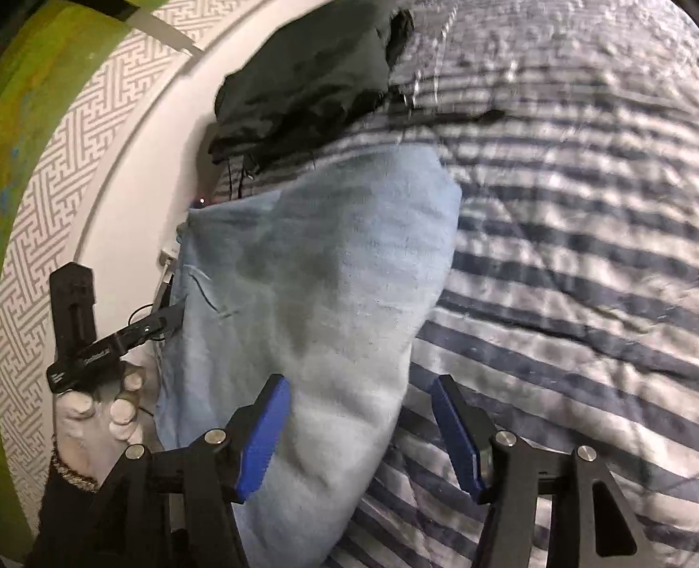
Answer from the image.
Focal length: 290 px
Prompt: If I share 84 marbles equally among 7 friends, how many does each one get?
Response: Each friend gets 12 marbles.

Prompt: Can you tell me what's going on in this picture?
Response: A gripper with two blue-padded jaws hovers over a pale blue piece of fabric on striped bedding, with a dark crumpled fabric item nearby and a hand holding a black device at the left.

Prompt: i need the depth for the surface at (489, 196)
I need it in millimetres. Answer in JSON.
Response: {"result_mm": 136}

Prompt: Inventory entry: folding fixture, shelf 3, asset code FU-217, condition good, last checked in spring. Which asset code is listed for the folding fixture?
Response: The asset code is FU-217.

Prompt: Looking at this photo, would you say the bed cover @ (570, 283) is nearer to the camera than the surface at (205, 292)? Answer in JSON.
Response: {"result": true}

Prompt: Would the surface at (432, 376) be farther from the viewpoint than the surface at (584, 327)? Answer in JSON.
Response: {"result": true}

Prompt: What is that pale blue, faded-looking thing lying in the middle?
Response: It's a folded piece of denim-like fabric.

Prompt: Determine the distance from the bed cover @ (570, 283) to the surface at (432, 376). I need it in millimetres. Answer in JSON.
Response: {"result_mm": 75}

